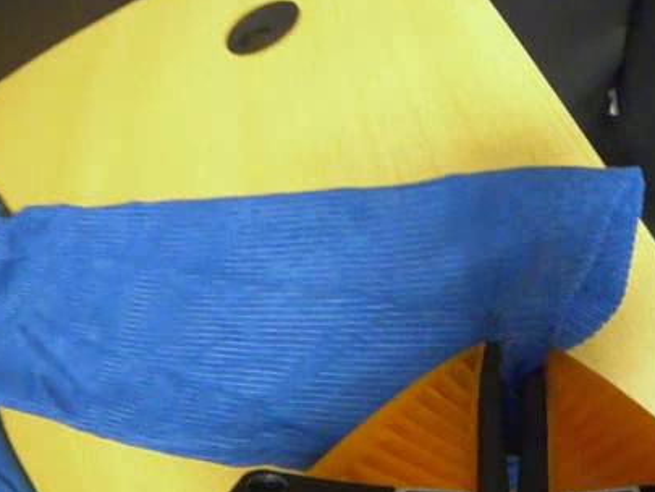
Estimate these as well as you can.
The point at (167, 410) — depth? 0.212 m
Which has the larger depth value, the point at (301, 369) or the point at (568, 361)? the point at (301, 369)
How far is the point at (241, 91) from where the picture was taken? 0.303 m
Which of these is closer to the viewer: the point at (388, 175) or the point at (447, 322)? the point at (447, 322)
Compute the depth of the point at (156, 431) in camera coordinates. 0.208 m
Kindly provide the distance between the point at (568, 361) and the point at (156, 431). 0.172 m
